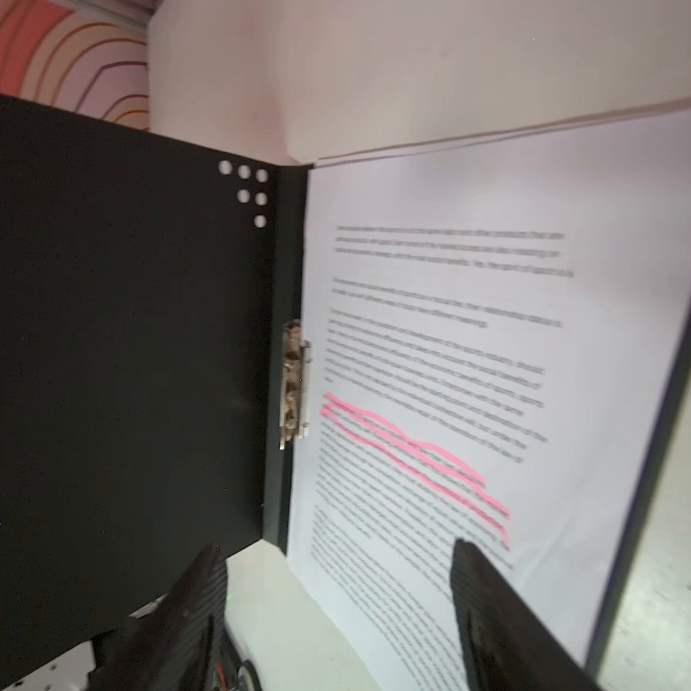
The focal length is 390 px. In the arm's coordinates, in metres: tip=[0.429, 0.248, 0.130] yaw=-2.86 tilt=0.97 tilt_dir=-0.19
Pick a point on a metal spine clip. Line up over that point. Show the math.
Metal spine clip: at (295, 383)
Spot straight below the gripper: (541, 456)
Gap right in the image ≈ -0.186 m
Gap up in the image ≈ 0.003 m
Image right, in the arm's axes = (cos(yaw), sin(yaw)) = (cos(-2.86), sin(-2.86)) = (-0.961, -0.278)
Image up, in the arm's axes = (-sin(yaw), cos(yaw)) = (0.278, -0.961)
Move = gap right · image right + gap up · image up = -0.186 · (-0.961, -0.278) + 0.003 · (0.278, -0.961) = (0.180, 0.049) m
Goal = tip + move = (0.429, 0.248) + (0.180, 0.049) = (0.609, 0.297) m
Distance to move = √(0.180² + 0.049²) = 0.187 m
Lined up already (within 0.02 m)? 0.187 ≥ 0.02, so no
